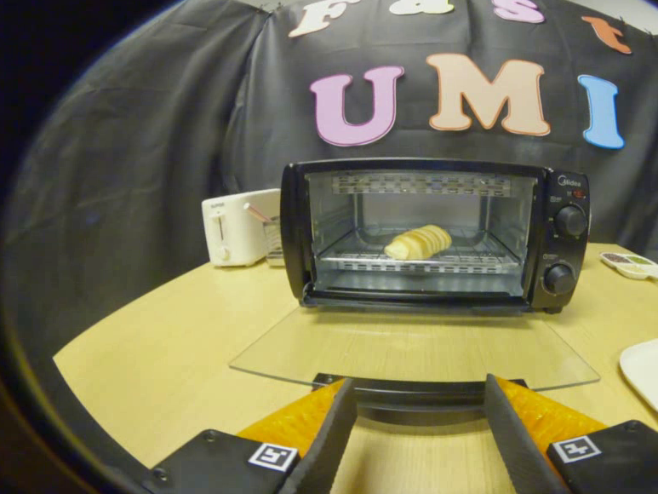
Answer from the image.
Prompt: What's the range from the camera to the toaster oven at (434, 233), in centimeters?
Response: 33.8 centimeters

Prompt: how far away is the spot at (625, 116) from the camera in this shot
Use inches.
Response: 15.5 inches

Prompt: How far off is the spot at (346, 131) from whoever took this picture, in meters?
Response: 0.768 meters

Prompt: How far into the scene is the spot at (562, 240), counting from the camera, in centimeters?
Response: 22.0 centimeters

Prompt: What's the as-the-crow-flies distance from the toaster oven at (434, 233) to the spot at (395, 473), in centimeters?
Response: 30.7 centimeters

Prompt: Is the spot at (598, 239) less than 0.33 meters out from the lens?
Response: no

